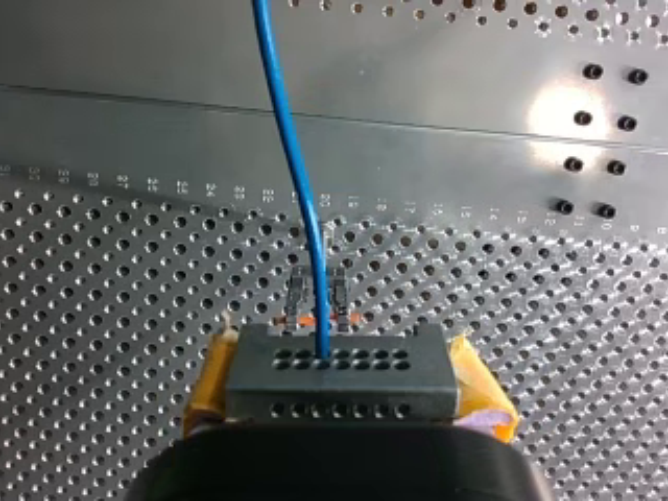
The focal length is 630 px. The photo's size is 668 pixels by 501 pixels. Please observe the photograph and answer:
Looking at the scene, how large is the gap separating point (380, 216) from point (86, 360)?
245 mm

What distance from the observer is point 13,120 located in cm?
42.2

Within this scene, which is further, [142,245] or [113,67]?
[142,245]

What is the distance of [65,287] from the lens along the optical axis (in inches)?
17.91

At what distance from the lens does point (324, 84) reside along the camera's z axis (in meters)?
0.419

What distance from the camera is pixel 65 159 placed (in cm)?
43.0

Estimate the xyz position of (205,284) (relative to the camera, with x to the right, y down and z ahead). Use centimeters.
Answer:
(-9.3, 2.5, 45.6)

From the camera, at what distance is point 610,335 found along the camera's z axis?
0.475m

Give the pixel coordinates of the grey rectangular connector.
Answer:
(341, 374)

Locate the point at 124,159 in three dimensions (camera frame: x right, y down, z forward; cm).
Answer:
(-14.3, -6.2, 43.0)

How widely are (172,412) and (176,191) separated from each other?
0.571ft

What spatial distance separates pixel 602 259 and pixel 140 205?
0.333 m

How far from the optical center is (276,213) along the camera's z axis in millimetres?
443

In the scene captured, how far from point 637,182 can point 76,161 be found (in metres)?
0.386

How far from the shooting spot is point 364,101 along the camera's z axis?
0.422m

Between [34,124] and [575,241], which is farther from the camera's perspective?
[575,241]

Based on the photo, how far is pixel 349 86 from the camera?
41.9 cm
